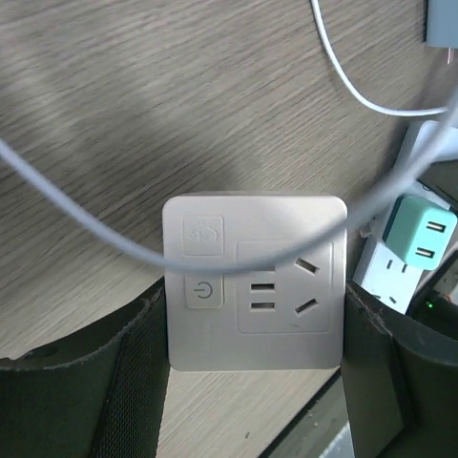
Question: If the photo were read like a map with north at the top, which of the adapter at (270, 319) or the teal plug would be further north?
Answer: the teal plug

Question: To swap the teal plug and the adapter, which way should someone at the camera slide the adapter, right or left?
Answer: right

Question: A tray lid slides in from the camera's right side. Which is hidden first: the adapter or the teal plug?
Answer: the teal plug

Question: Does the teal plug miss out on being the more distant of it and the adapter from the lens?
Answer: no

